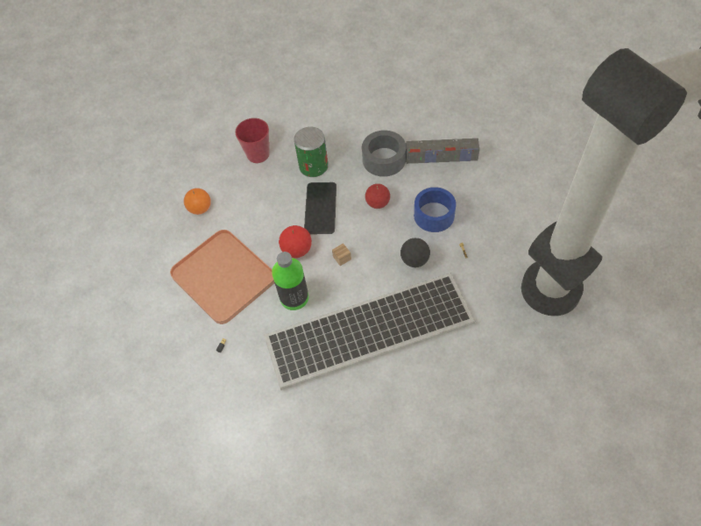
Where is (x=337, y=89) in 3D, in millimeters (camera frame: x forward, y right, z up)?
(1833, -35, 471)

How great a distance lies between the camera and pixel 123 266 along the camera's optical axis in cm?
157.0

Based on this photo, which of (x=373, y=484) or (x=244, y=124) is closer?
(x=373, y=484)

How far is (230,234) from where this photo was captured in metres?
1.59

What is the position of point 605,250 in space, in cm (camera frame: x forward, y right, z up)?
(152.1, 57.5, 2.9)

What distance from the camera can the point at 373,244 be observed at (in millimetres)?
1564

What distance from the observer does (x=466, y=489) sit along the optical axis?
126.5cm

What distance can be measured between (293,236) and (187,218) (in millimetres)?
299

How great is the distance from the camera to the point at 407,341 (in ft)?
4.64

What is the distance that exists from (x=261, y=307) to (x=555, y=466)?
0.69 meters

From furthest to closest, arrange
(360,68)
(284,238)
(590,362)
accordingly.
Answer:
1. (360,68)
2. (284,238)
3. (590,362)

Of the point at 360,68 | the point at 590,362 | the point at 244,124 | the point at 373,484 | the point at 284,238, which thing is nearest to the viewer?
the point at 373,484

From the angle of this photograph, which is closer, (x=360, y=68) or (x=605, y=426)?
(x=605, y=426)

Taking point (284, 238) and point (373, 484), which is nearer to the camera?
point (373, 484)

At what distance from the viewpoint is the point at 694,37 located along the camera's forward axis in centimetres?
186.4

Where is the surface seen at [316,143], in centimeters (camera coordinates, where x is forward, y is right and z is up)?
(159.1, -8.0, 28.3)

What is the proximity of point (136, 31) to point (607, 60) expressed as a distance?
1502 millimetres

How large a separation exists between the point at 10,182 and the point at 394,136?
98.9 centimetres

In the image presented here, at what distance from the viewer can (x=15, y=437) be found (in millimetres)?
1367

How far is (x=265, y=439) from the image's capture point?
1.34 meters

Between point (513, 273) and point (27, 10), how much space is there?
1.69 meters

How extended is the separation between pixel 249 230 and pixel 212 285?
167 millimetres

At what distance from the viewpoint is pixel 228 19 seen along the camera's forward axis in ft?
6.60
